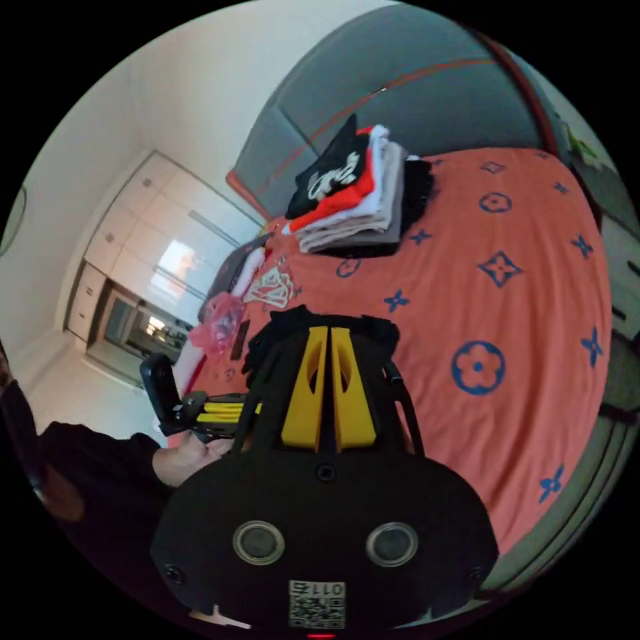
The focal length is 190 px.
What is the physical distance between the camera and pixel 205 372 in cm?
94.6

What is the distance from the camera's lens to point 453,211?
0.310 meters

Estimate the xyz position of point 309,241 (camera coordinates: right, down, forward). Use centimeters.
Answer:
(-4.1, -26.7, 55.9)

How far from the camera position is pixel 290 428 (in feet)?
0.202

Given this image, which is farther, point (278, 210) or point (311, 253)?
point (278, 210)

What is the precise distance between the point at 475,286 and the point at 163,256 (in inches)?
112.16

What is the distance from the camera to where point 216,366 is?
0.840 m

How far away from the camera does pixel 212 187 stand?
1816 millimetres

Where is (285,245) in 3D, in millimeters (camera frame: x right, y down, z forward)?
(-200, -439, 951)

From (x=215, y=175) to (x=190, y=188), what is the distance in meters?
0.377

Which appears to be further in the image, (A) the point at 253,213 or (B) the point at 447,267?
(A) the point at 253,213

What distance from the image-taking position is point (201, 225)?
194.7 cm

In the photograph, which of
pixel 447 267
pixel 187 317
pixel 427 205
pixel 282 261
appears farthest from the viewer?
pixel 187 317

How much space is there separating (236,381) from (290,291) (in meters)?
0.380

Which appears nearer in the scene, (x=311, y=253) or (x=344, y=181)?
(x=344, y=181)

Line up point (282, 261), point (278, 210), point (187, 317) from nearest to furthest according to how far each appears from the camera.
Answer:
point (282, 261), point (278, 210), point (187, 317)

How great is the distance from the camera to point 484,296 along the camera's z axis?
21.7 centimetres

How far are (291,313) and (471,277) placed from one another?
44.0 centimetres

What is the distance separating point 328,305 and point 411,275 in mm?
213

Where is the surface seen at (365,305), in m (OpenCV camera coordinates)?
(0.091, -0.042, 0.382)

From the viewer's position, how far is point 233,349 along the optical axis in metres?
0.784

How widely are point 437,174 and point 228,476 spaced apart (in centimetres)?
69.8

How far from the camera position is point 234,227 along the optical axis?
221.1 cm
